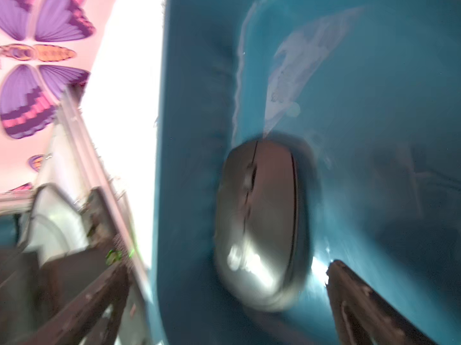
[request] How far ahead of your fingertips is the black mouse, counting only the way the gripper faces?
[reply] Only counting the approach direction, the black mouse is forward of the fingertip plane by 3.5 cm.
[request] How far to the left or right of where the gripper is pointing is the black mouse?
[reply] Seen from the wrist camera, the black mouse is offset from the fingertips by 1.6 cm right.
